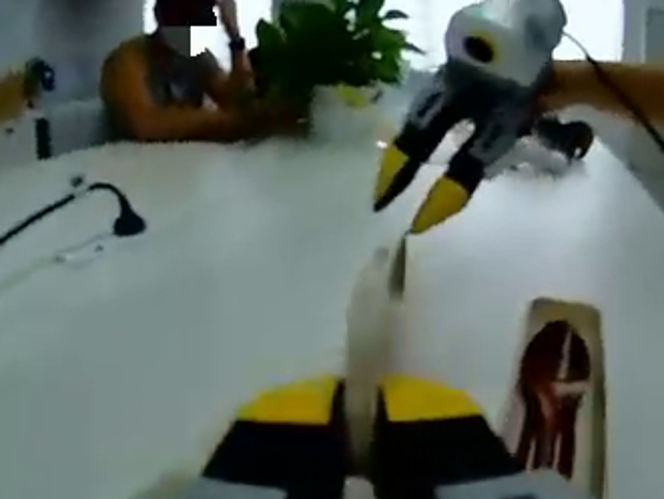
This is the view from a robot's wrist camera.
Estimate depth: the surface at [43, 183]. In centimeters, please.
61.4 centimeters

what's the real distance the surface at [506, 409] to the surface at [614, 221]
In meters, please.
0.386 meters

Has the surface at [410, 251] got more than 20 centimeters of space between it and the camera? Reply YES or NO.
YES

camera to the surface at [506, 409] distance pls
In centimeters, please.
19.9 centimeters

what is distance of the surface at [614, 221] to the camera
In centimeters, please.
45.0 centimeters

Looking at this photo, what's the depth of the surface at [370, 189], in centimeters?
58.7 centimeters

